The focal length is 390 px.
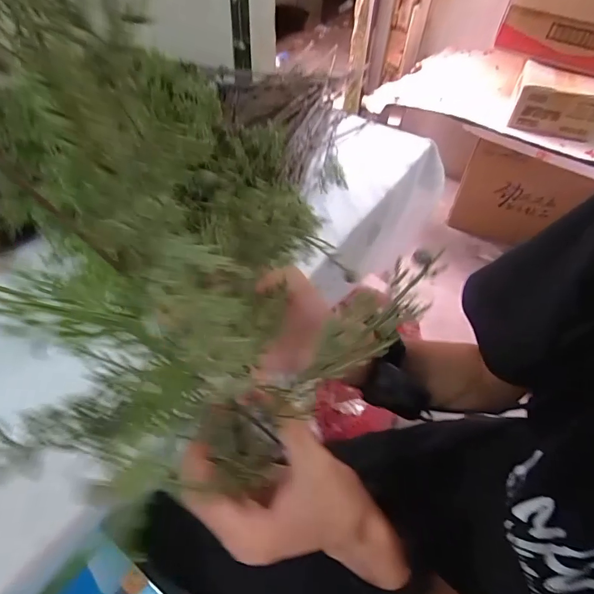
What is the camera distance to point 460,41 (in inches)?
65.62

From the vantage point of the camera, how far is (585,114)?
3.737ft

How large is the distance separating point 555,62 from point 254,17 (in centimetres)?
88.5

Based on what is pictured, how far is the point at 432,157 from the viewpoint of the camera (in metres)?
0.86

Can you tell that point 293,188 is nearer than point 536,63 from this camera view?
Yes

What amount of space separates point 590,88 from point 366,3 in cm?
107.2

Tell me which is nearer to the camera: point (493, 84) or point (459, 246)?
point (493, 84)

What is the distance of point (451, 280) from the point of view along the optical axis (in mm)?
1497

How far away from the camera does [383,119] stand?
144.2 centimetres

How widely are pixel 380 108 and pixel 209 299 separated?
1.40 m

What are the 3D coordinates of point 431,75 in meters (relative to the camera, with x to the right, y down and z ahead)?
(0.480, -0.798, 1.473)

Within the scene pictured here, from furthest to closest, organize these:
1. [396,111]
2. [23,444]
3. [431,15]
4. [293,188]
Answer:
[431,15] → [396,111] → [293,188] → [23,444]

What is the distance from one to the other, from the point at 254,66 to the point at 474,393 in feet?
3.20

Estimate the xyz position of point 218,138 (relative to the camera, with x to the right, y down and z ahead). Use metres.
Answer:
(-0.117, -0.232, 0.578)

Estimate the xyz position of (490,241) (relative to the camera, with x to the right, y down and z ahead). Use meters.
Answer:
(0.764, -0.213, 1.595)

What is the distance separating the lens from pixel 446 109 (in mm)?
1349

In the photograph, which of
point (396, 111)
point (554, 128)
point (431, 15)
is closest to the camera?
point (554, 128)

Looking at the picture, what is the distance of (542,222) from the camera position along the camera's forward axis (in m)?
1.51

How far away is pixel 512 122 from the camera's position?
3.964ft

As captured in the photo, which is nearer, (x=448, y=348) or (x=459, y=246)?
(x=448, y=348)

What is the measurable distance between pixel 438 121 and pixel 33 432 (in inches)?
57.07

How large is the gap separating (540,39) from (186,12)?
1.01 metres

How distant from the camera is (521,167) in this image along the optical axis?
1409mm
